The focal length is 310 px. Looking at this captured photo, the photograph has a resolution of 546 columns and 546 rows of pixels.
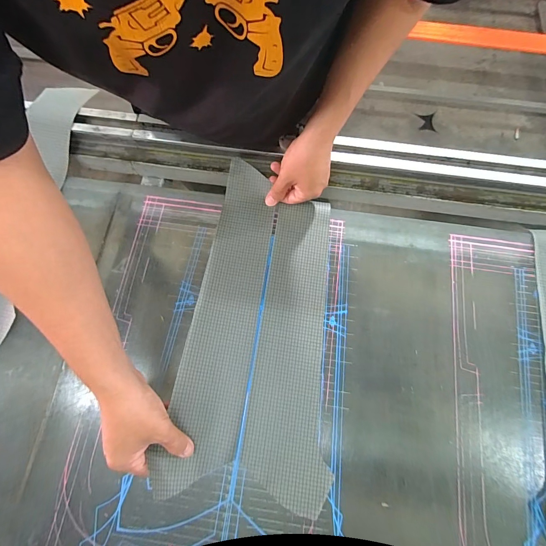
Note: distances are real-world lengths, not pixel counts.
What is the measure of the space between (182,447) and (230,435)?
61 mm

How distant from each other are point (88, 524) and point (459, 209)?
69.3cm

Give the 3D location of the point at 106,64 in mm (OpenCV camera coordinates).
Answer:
(-143, -180, 264)

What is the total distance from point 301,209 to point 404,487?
411 millimetres

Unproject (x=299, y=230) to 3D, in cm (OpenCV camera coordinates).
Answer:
(4.2, -6.8, 49.3)

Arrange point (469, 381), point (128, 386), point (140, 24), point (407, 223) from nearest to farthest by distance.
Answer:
point (140, 24) → point (128, 386) → point (469, 381) → point (407, 223)

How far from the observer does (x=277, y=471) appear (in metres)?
0.392

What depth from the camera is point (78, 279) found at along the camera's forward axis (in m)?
0.296

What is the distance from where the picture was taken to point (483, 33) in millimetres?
1125

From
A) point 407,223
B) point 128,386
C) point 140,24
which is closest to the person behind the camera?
point 140,24

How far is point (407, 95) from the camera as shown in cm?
165.9

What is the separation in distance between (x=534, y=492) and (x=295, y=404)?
31.8cm

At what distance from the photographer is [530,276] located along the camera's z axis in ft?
1.546

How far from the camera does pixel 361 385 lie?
423mm

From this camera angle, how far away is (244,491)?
385mm

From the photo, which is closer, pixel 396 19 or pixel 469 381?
pixel 396 19

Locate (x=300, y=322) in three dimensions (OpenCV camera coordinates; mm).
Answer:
(41, 72, 450)

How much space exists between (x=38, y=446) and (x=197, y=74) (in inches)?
19.19

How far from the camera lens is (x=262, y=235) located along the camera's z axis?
1.611 feet

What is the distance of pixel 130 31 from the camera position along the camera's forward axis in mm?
223

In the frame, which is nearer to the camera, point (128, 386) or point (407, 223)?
point (128, 386)

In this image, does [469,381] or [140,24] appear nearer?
[140,24]

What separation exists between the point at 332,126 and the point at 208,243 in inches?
9.71
